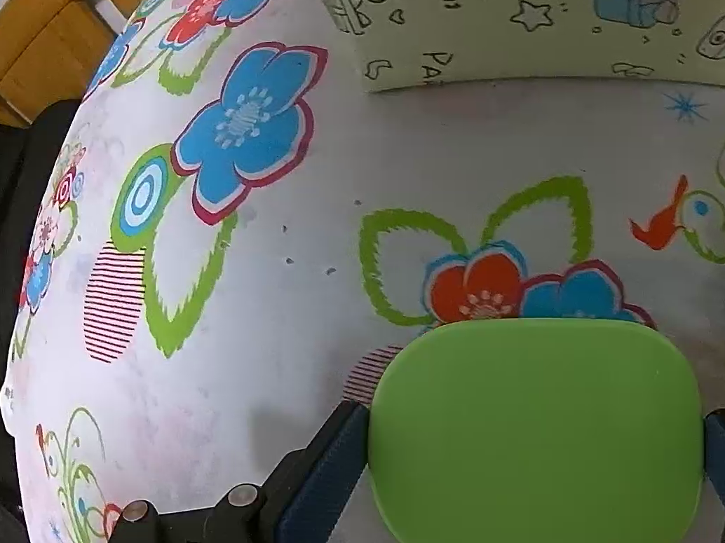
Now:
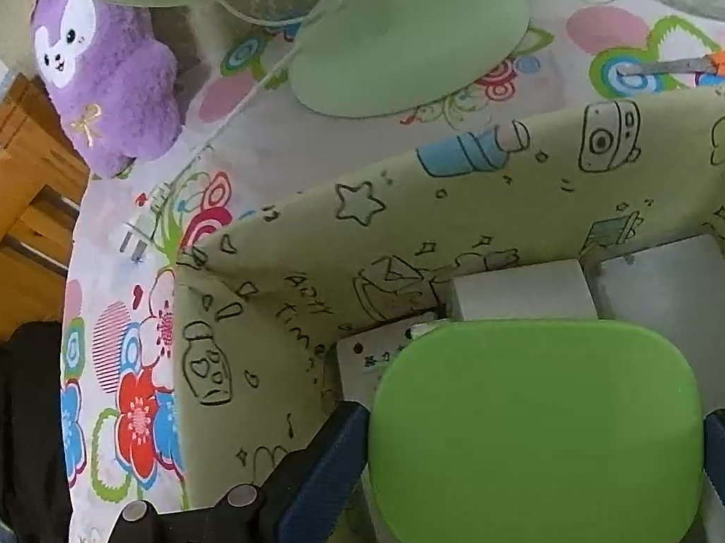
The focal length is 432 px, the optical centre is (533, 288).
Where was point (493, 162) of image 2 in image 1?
moved
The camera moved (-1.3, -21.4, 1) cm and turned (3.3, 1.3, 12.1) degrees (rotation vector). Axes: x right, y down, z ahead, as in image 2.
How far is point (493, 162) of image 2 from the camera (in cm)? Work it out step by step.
In image 1: it moved, so can't triangulate
Depth ≈ 10.4 cm
